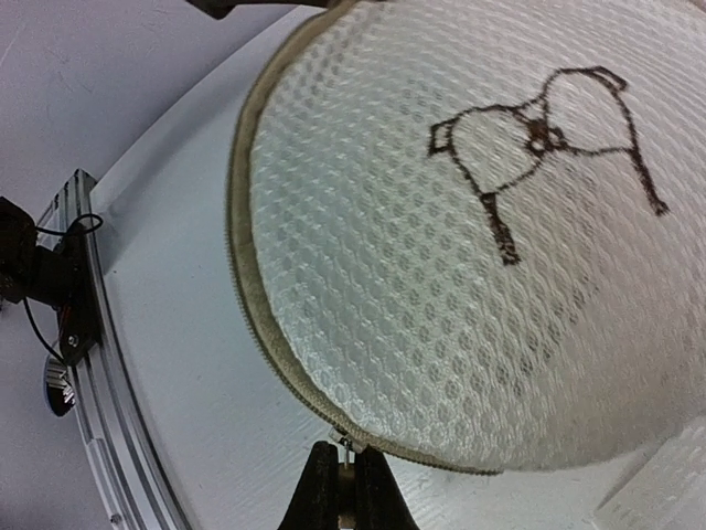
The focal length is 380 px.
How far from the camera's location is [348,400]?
78 millimetres

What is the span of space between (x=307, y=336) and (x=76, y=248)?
46.4 centimetres

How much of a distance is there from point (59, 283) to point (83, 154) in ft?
0.73

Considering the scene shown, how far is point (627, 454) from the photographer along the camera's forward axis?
0.17 meters

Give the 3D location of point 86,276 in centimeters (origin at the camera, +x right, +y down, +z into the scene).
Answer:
(-30.9, 1.3, 38.0)

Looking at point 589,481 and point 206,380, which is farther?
point 206,380

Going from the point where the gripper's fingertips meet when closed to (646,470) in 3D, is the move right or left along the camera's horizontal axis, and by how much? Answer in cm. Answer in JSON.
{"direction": "right", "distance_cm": 18.3}

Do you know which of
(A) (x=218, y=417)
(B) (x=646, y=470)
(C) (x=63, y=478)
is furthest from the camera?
(C) (x=63, y=478)

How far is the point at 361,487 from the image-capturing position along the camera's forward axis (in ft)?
0.24

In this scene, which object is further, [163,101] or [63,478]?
[163,101]

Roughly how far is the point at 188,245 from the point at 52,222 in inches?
12.91

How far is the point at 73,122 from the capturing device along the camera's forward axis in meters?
0.41

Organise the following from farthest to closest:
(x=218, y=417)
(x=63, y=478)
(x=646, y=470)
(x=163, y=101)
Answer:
(x=163, y=101) > (x=63, y=478) > (x=218, y=417) > (x=646, y=470)

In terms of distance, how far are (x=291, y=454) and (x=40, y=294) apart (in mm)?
336

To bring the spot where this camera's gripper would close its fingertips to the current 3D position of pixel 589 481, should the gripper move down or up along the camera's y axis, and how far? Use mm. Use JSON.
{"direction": "down", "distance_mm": 79}

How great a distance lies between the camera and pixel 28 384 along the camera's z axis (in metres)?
0.39

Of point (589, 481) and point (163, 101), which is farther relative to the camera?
point (163, 101)

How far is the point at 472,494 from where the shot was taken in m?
0.20

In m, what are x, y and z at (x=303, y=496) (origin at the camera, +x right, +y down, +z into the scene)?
(-0.008, 0.047, 0.067)

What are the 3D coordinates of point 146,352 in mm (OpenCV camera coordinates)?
(-192, 84, 325)

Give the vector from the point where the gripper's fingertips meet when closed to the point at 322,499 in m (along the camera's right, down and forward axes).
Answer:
(-0.005, -0.004, -0.028)

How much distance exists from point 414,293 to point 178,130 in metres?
0.47

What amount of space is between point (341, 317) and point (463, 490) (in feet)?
0.61

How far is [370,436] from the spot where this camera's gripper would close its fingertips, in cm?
2.5

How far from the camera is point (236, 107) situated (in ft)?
1.35

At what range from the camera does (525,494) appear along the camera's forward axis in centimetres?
18.3

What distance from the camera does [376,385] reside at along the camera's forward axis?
77 millimetres
